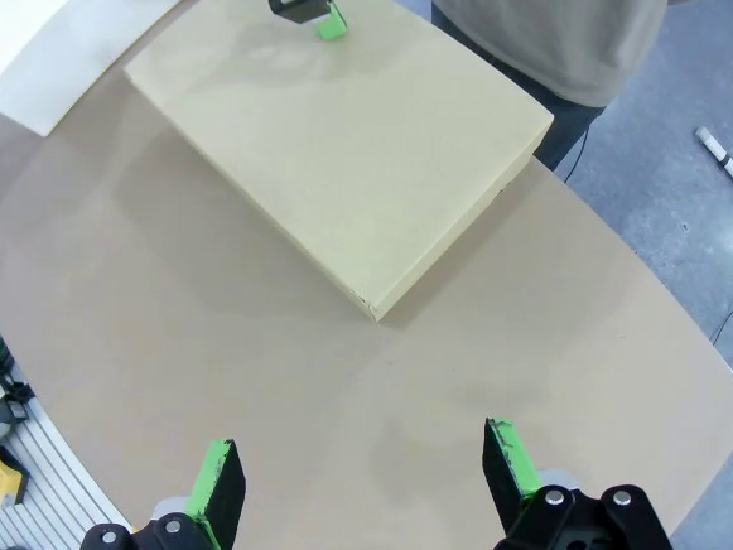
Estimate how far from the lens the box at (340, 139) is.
I'd say 342 mm.
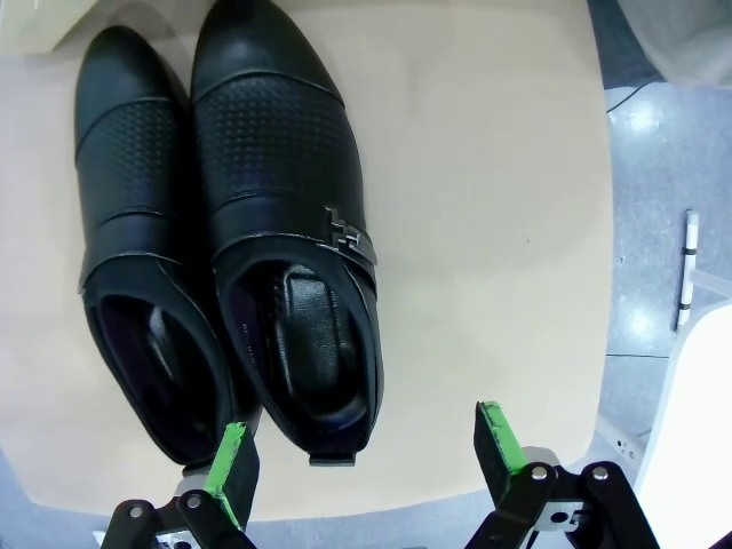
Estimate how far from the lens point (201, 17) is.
I'd say 219 mm.
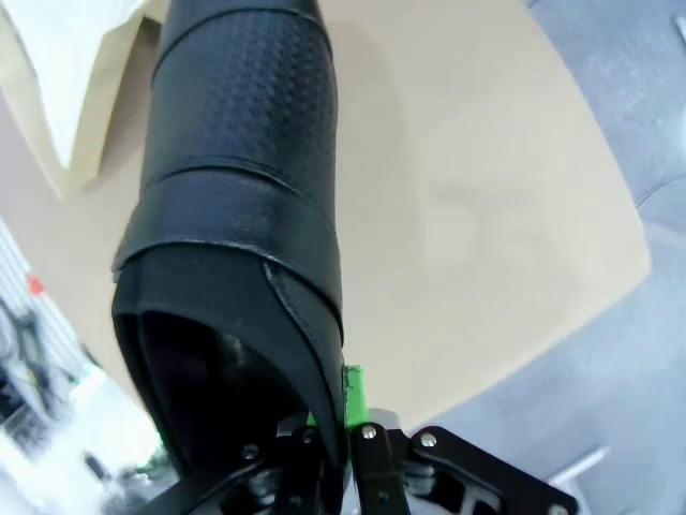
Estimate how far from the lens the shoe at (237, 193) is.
I'd say 93 mm.
